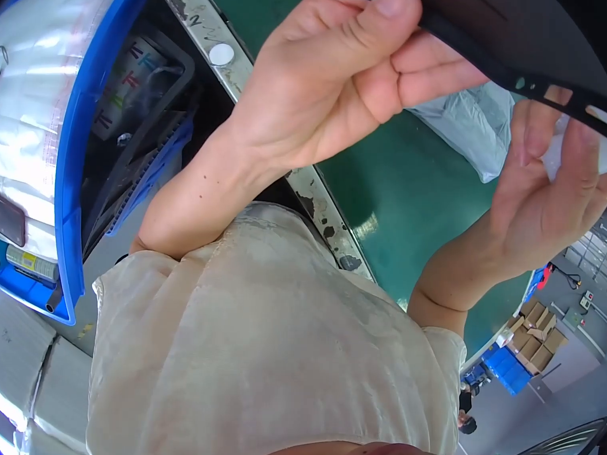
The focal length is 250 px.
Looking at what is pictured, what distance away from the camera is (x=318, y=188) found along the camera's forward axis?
0.338 metres

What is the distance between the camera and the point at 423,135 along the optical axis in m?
0.356

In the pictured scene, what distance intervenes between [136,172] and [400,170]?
0.626m

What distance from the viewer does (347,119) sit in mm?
110

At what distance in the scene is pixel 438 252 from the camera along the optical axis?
255 mm

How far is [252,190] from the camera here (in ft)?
0.542

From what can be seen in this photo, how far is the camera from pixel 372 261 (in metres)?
0.464

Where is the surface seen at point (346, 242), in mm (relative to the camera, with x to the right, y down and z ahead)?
(70, 25, 397)

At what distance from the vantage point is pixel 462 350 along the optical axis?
0.231 meters

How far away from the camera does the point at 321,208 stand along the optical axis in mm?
355

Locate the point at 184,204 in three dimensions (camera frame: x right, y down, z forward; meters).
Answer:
(-0.094, -0.018, 0.177)

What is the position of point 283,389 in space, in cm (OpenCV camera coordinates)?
(-1.4, 11.3, 14.3)

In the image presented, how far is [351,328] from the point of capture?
215mm
